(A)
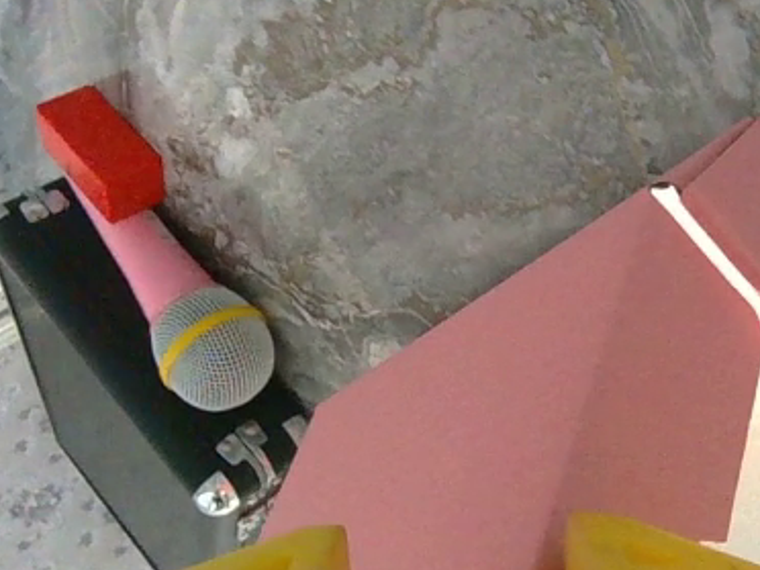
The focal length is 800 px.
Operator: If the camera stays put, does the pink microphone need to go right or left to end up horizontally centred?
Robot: right
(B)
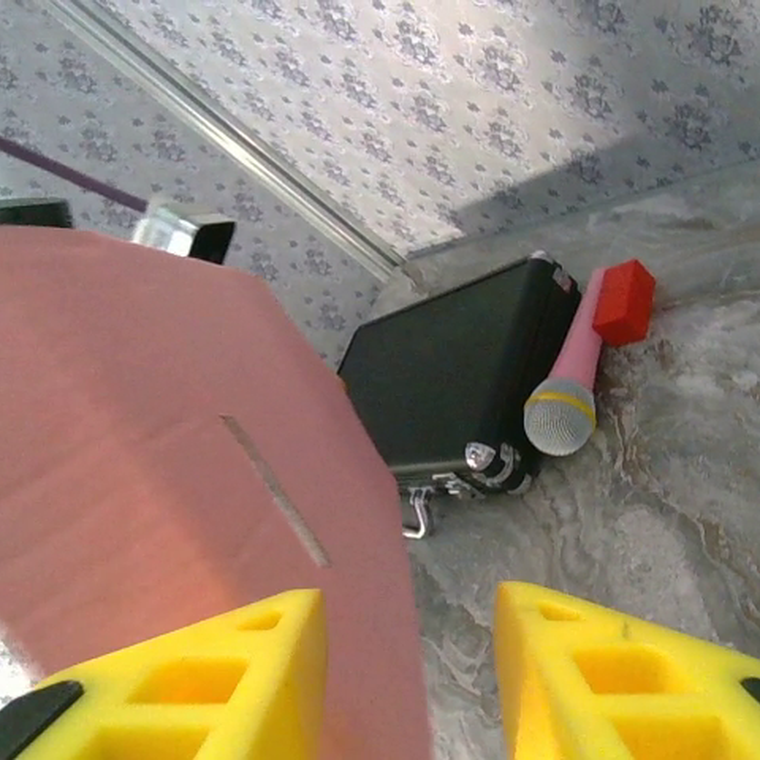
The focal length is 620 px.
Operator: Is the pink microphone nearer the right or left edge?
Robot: right
